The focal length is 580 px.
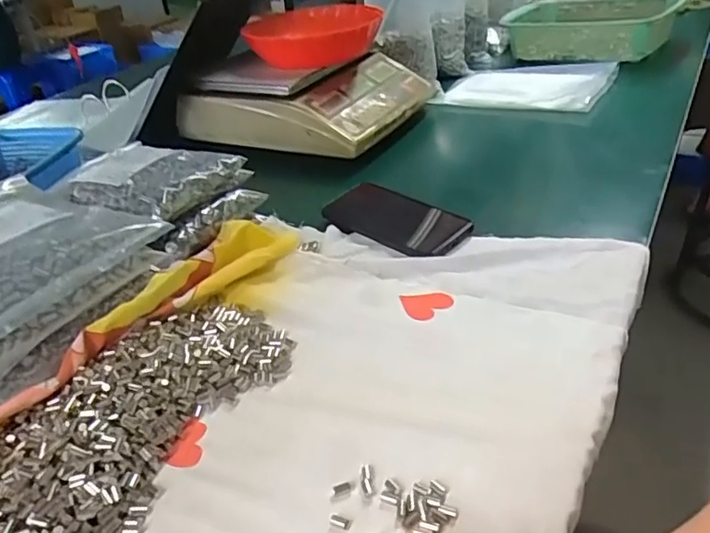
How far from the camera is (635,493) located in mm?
1563

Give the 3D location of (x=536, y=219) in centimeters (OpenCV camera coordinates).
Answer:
(29.2, -7.6, 93.6)

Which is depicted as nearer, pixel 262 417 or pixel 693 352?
pixel 262 417

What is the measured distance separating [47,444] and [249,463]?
139mm

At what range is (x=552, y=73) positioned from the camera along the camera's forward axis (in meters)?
0.96

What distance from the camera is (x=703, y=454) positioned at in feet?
5.22

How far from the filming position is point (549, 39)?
1.05 meters

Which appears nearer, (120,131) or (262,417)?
(262,417)

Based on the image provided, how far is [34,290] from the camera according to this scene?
0.43 metres

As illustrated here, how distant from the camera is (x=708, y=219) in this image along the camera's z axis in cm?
172.8

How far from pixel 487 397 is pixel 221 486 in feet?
0.63

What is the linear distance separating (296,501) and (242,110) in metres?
0.59

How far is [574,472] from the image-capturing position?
356 mm

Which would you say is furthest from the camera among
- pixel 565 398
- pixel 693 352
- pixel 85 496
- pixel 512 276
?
pixel 693 352

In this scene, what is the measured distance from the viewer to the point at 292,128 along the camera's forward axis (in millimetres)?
789

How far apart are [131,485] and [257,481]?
8.2cm

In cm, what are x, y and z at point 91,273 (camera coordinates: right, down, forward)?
(-20.9, 0.5, 46.1)

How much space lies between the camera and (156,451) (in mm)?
399

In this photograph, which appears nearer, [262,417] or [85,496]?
[85,496]

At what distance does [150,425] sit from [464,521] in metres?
0.23

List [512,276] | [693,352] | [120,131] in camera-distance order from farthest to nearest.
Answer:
[693,352] → [120,131] → [512,276]

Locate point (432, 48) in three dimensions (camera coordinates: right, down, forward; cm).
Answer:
(13.8, -38.6, 103.0)

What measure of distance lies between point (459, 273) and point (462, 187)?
461 millimetres
